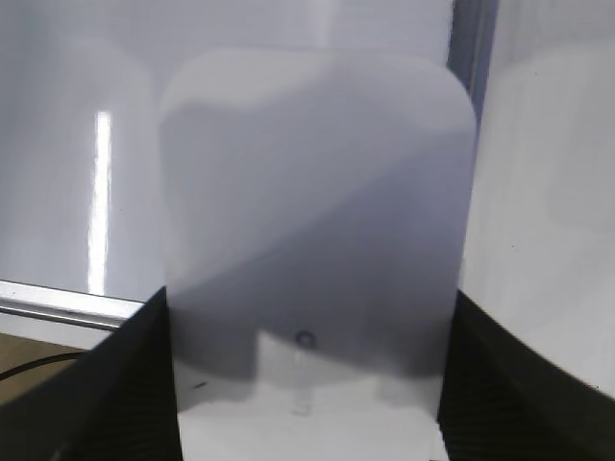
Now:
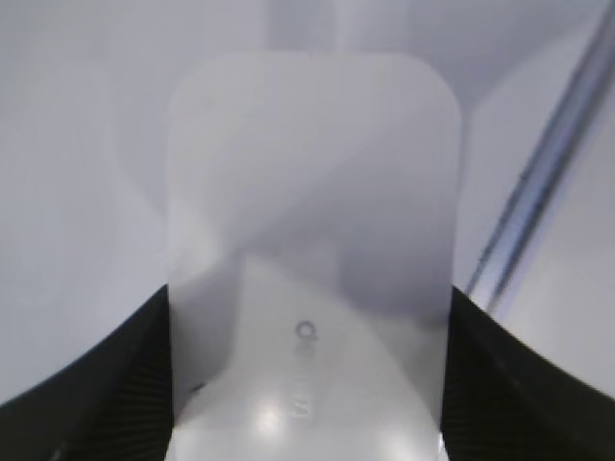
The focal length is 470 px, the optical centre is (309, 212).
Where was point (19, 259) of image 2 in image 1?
[85, 16]
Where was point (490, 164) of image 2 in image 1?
out of view
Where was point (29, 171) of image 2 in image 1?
out of view
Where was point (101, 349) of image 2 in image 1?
on the gripper
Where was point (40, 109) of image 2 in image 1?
out of view
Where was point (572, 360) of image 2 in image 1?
out of view
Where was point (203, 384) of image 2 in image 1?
moved
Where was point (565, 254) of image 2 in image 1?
out of view
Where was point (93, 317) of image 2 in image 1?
[142, 62]
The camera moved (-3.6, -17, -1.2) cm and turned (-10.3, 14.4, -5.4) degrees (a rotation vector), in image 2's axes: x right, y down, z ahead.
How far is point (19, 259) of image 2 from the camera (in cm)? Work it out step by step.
Match in image 1: (85, 16)
Lens distortion: small
Corrected for the turn = (85, 16) rotated by (10.3, -14.4, 5.4) degrees = (-92, -177)
Shift in y = -177 - 259 = -436 px
Pixels from centre = -177 - 212 = -389 px
Depth = (focal length · move down - pixels from centre · move ahead) / shift = (470 · (-17) - (-389) · (-1.2)) / (-436) = (-7990 - 466.8) / (-436) = -8456.8 / (-436) = 19.4 cm
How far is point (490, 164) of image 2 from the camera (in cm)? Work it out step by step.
Match in image 1: out of view, so can't triangulate
Estimated depth ≈ 19.0 cm
